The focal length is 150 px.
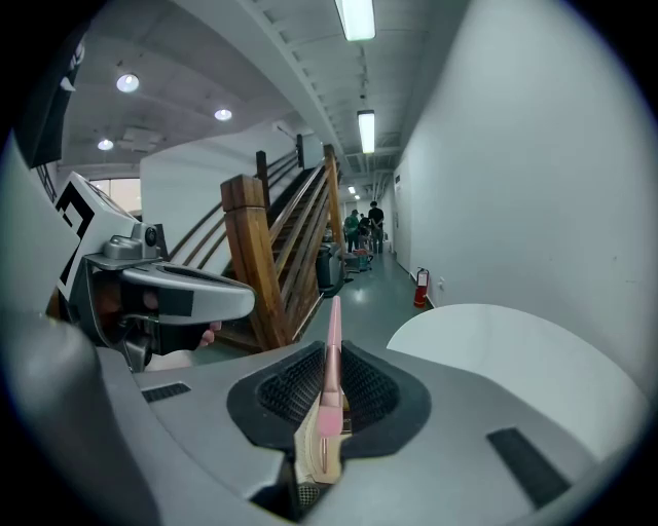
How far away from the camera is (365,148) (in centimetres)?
234.8

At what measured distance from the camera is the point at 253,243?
710mm

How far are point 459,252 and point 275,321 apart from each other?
1405mm

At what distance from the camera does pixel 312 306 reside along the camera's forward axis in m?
1.834

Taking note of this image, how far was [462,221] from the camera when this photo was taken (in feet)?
3.100

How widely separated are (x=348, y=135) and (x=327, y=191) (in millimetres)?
1383

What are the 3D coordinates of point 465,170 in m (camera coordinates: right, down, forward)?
(0.910, -0.671, 0.779)

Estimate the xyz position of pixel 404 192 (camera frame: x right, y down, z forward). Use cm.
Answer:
(133.7, -140.0, 262.6)

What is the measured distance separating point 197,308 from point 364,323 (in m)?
1.761

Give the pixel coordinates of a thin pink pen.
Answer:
[331,354]

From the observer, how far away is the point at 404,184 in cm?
254.3

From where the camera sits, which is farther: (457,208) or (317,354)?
(457,208)

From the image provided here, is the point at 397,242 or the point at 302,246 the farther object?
the point at 397,242

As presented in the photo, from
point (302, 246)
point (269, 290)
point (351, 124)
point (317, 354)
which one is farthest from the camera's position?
point (351, 124)

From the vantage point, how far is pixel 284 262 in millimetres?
1070

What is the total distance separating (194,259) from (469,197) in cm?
280.3

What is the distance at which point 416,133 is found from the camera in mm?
1499

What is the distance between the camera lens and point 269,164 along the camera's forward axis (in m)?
3.021
